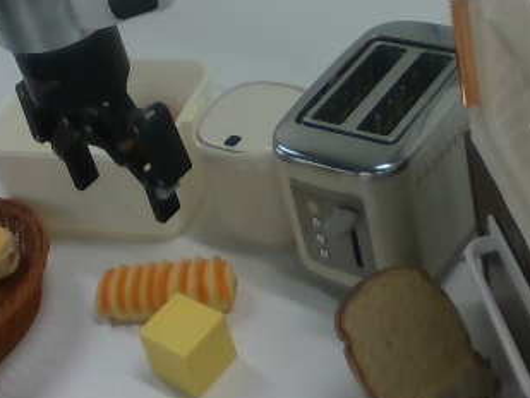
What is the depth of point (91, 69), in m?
0.710
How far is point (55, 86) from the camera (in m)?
0.711
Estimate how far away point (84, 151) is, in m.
0.832
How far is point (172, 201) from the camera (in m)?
0.772
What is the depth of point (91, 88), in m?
0.716
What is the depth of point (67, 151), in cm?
82.0
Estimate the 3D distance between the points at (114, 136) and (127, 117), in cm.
2.4
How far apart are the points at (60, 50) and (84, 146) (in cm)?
14.3
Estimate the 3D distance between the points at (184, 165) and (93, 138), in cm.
6.9
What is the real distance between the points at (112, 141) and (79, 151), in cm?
8.7
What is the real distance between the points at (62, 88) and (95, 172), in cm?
15.1
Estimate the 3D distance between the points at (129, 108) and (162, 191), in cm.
6.8
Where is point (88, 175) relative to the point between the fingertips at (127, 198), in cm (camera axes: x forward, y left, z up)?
2.3, 3.4, 1.5
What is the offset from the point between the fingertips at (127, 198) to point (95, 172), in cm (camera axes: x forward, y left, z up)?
2.8, 2.9, 1.8
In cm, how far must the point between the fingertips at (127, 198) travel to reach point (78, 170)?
4.8
